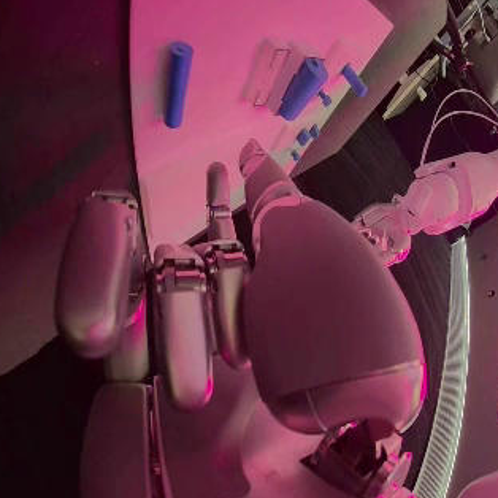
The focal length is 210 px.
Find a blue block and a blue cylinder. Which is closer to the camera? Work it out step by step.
Blue block: at (351, 76), depth: about 25.7 cm
Blue cylinder: at (181, 56), depth: about 10.1 cm
Depths: 10.1 < 25.7
Closer to the camera: blue cylinder
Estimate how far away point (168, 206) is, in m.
0.248
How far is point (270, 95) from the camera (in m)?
0.198
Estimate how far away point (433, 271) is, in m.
1.962
